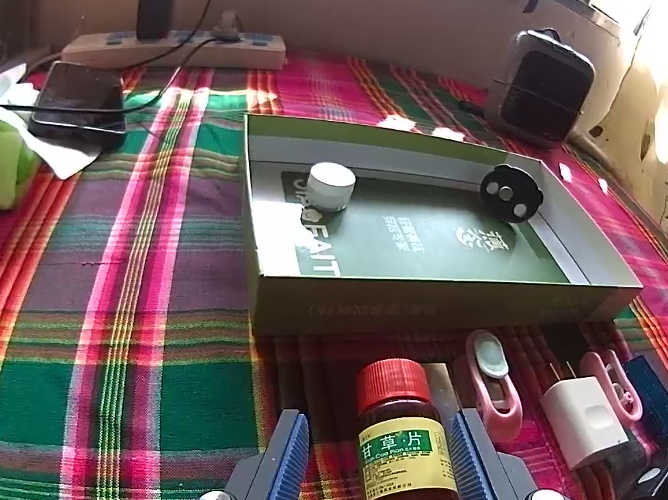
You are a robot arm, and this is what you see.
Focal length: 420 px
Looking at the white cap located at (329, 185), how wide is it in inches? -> From the image, the width of the white cap located at (329, 185) is estimated at 1.0 inches.
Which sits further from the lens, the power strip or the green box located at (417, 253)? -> Of the green box located at (417, 253) and the power strip, the one farther from the camera is the power strip.
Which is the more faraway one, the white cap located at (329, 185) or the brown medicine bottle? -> Comparing how far the white cap located at (329, 185) and the brown medicine bottle are from the camera, the farther is the white cap.
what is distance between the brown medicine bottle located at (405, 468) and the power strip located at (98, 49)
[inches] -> The distance of the brown medicine bottle located at (405, 468) from the power strip located at (98, 49) is about 18.7 inches.
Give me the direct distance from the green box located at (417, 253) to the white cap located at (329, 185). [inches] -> Measured point to point, the green box located at (417, 253) and the white cap located at (329, 185) are 2.5 inches apart.
